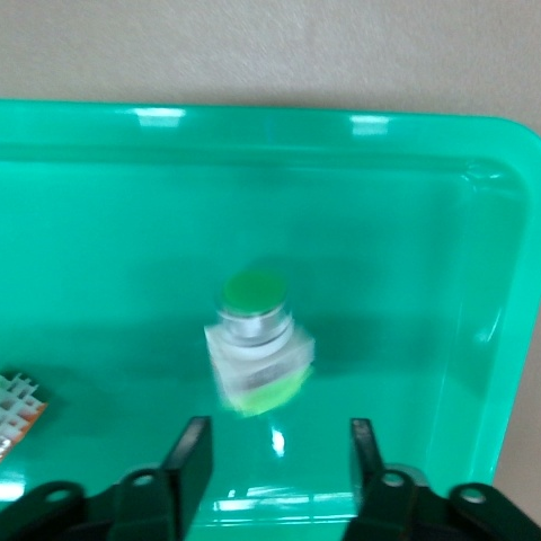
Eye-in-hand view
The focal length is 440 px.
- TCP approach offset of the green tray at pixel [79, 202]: 0.03 m
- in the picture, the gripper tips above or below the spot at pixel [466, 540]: above
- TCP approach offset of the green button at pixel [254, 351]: 0.02 m
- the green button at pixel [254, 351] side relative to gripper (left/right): left
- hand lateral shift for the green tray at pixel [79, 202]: 0.09 m left
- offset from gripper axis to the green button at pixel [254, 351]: 0.01 m left and 0.03 m up
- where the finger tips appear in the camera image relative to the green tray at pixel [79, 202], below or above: below
